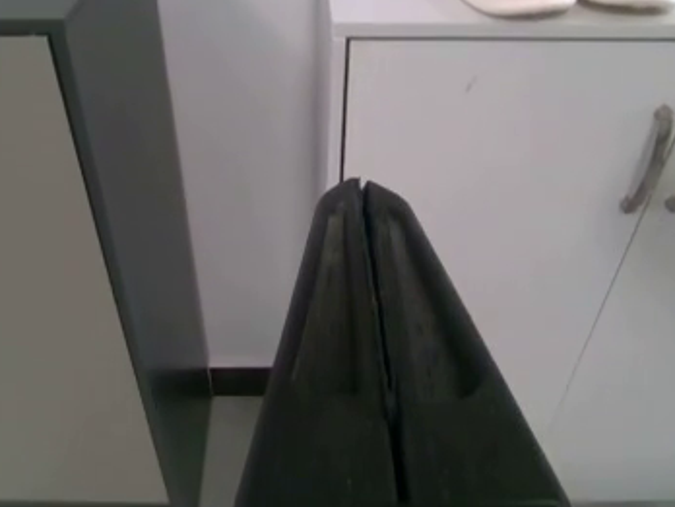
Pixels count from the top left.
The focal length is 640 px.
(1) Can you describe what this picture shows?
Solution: A closed dark gripper points toward a white cabinet with metal handles, with a gray-sided cabinet standing to the left and a pale wall between them.
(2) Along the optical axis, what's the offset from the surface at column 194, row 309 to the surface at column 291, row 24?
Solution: Depth difference is -6.4 inches.
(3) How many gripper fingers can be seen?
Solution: There are two gripper fingers, held close together.
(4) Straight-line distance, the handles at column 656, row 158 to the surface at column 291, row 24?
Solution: Close to 15.3 inches.
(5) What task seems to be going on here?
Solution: Possibly approaching a cabinet
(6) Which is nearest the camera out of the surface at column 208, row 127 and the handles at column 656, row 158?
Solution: It's the handles at column 656, row 158.
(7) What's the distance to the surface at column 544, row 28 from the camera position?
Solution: Looks like 17.3 inches.
